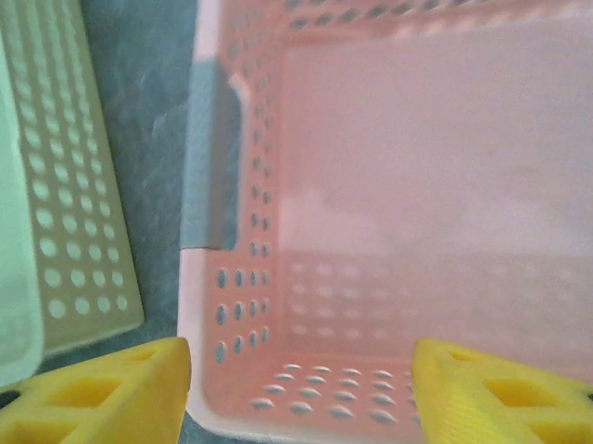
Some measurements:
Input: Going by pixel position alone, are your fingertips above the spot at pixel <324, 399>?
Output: Yes.
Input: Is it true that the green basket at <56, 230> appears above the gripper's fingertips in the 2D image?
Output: Yes.
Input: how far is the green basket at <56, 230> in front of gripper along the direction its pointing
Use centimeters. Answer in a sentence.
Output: Depth-wise, along the approach, the green basket at <56, 230> lies in front of the fingers by 8.9 cm.
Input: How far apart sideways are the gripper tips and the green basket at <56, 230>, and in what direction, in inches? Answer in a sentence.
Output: The left-right offset of the green basket at <56, 230> with respect to the end effector is 4.8 in to the left.
